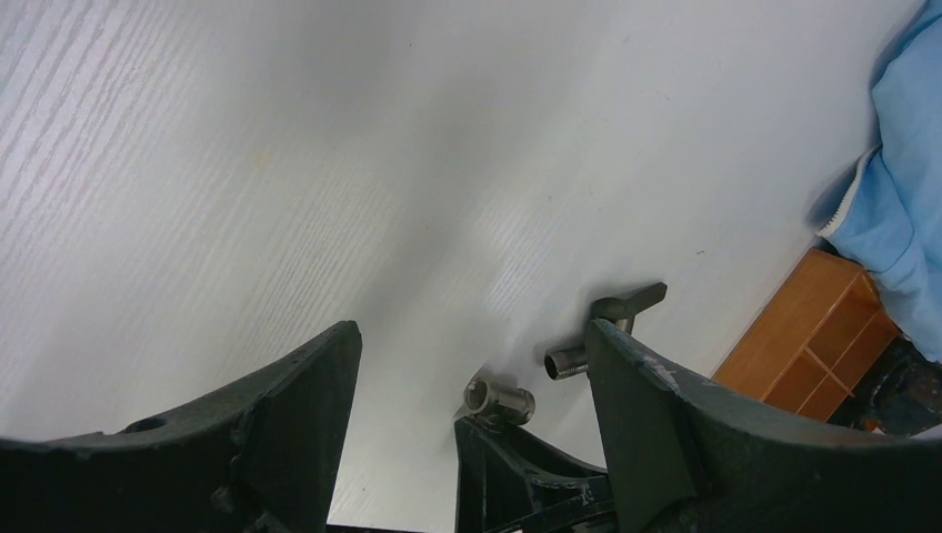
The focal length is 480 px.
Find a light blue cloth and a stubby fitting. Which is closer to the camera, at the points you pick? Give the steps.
Light blue cloth: pixel (884, 228), depth ≈ 40.4 cm
Stubby fitting: pixel (501, 404), depth ≈ 32.2 cm
Depths: 32.2 < 40.4
Closer: stubby fitting
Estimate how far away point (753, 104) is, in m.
0.347
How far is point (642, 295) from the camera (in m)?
0.364
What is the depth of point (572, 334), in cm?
36.0
